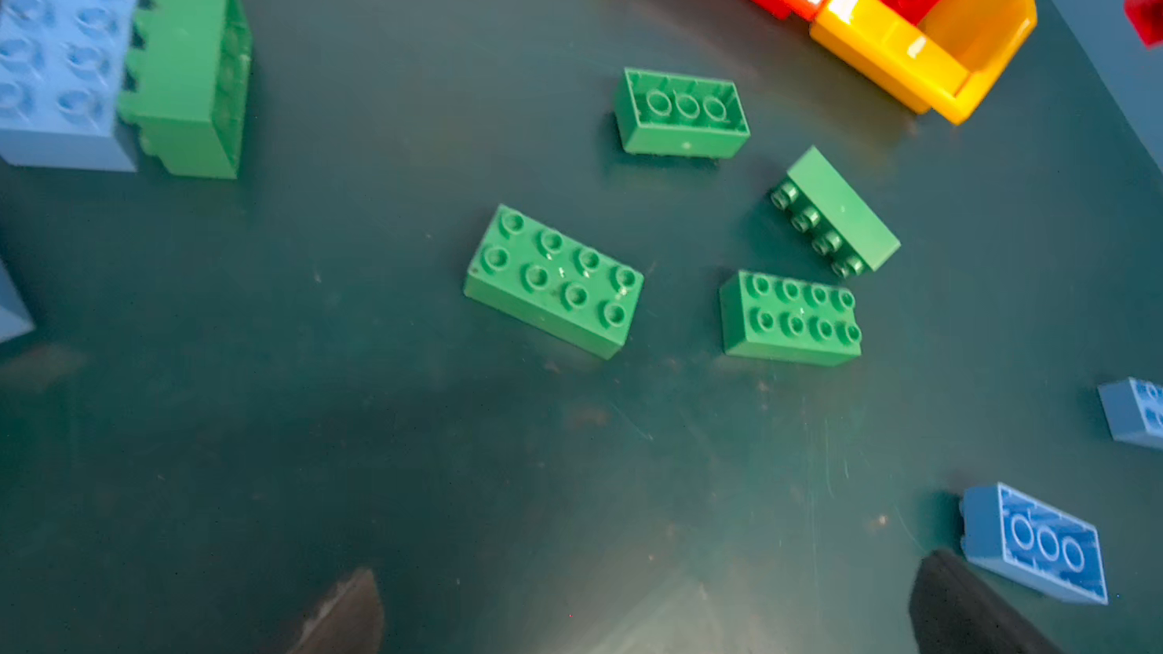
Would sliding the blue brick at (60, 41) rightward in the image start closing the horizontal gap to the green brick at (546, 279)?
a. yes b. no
a.
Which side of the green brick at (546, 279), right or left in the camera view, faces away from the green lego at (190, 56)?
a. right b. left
a.
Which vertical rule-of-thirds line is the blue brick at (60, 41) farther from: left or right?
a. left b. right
b.
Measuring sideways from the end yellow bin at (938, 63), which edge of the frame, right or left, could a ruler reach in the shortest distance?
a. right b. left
a.
